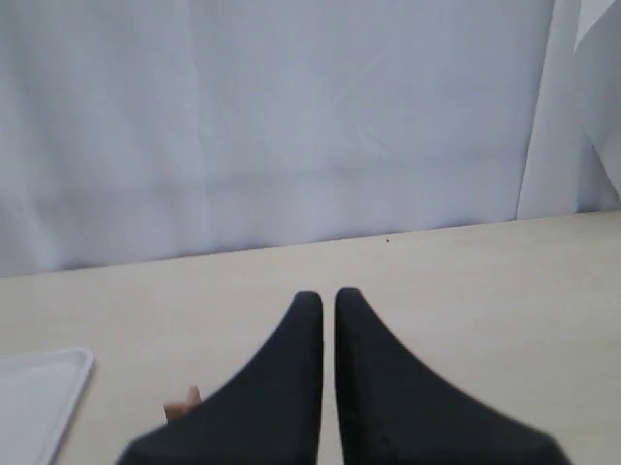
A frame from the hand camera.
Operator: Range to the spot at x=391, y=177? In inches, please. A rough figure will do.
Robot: ~27 in
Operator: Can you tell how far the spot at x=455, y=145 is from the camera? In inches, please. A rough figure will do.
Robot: ~27 in
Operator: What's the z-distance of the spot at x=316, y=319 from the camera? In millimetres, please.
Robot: ~100 mm
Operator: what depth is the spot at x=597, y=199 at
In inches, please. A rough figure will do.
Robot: ~28 in
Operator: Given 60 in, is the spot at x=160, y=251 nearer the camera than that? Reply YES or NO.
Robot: YES
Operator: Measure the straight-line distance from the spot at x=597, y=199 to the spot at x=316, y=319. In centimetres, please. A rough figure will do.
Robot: ~74 cm
